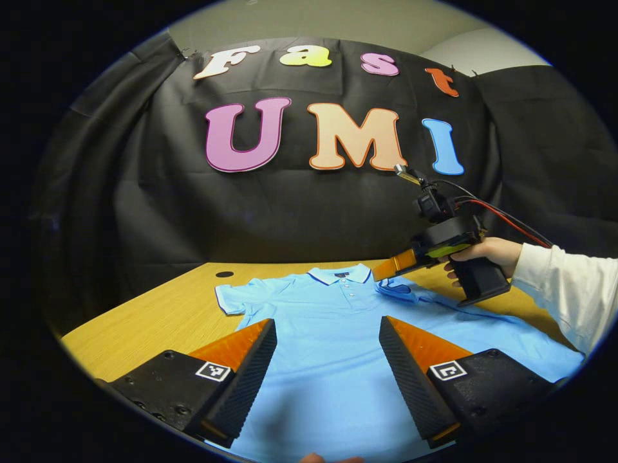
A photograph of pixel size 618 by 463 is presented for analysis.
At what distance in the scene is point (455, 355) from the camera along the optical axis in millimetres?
67

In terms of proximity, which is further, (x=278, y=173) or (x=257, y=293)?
(x=278, y=173)

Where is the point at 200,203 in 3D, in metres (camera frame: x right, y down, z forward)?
(-0.377, -0.110, 0.638)

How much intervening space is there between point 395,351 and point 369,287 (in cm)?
33.4

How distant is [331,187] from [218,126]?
501 millimetres

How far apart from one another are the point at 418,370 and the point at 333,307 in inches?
10.91

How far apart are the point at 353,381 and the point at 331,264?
0.505 metres

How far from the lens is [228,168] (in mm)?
627

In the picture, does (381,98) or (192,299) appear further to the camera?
(381,98)

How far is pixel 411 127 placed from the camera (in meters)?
0.613

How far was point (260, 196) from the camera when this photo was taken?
638mm

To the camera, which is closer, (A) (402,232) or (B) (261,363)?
(B) (261,363)

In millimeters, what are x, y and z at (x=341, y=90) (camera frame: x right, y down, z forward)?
(105, -619, 609)

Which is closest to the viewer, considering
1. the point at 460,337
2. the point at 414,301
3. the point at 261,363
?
the point at 261,363

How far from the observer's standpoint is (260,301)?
36.3 cm

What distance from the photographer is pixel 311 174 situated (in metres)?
0.632

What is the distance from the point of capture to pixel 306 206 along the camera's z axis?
2.106ft

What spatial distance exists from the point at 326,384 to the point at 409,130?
83.7cm

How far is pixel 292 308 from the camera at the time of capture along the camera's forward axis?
0.330 m

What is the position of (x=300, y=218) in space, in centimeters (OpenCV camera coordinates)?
(-2.8, -4.5, 64.6)

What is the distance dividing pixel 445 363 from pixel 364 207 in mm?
613

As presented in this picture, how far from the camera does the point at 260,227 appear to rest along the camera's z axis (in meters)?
0.649

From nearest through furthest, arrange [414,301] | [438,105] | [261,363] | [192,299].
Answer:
[261,363] → [414,301] → [192,299] → [438,105]
